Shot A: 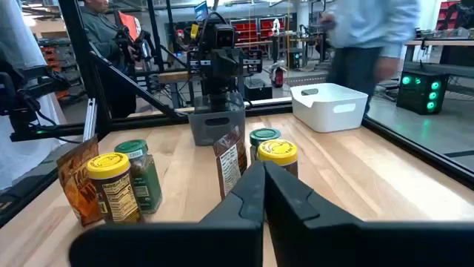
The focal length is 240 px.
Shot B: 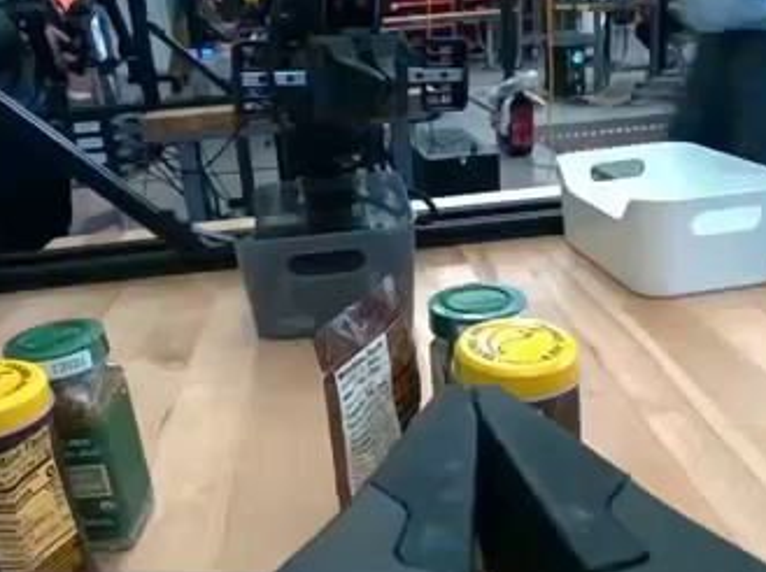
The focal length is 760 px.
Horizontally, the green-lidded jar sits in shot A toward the left.
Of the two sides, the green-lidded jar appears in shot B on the left.
